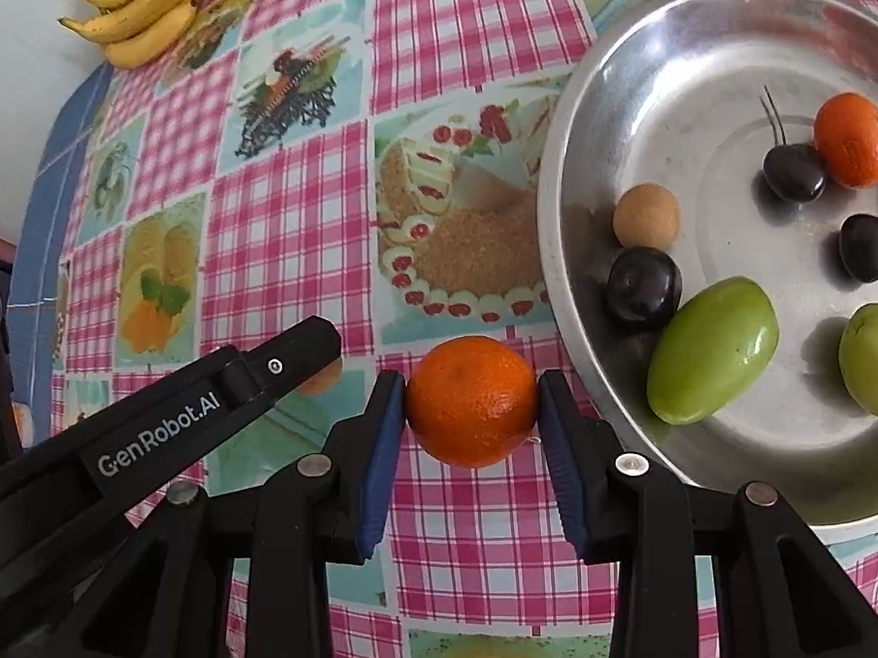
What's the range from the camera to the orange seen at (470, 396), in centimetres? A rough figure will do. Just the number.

11

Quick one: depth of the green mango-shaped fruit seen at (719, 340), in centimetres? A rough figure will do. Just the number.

12

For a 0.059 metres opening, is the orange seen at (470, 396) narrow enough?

Yes.

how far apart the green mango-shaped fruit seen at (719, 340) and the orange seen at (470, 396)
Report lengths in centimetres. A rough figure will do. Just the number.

8

